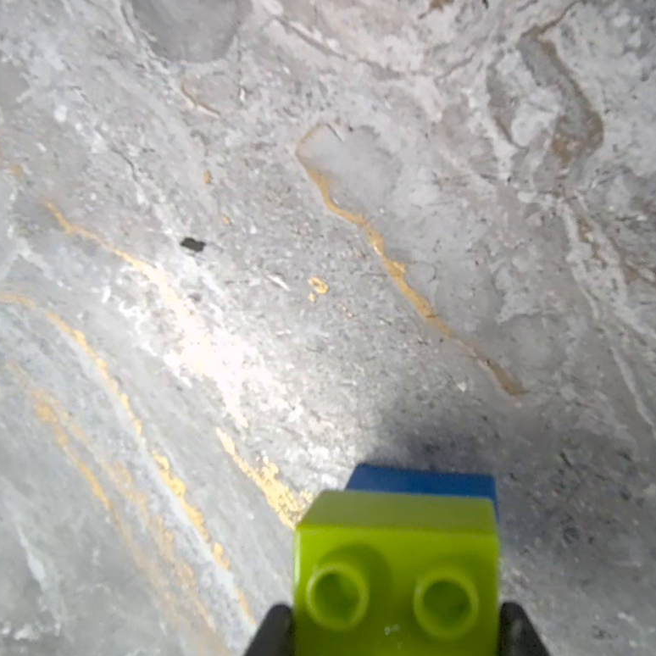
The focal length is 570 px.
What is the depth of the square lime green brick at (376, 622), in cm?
8.5
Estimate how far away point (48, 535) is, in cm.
14.0
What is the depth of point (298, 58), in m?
0.119
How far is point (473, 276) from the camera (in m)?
0.119
